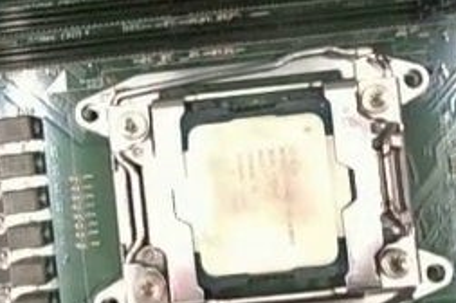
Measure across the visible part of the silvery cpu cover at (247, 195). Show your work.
Real size ~ 8.2 cm
Endpoints: (118, 212), (406, 175)
Size in the image = sqrt((406 - 118)**2 + (212 - 175)**2) = 290 px
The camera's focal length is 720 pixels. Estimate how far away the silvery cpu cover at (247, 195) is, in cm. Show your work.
Distance from the camera = focal length * real size / size in the image = 720 * 8.2 / 290 = 20.4 cm
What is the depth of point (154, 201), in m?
0.20
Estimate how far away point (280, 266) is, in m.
0.20
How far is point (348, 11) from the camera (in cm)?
20.6
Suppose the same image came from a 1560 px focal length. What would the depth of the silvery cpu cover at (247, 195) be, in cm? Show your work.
Distance from the camera = focal length * real size / size in the image = 1560 * 8.2 / 290 = 44.1 cm
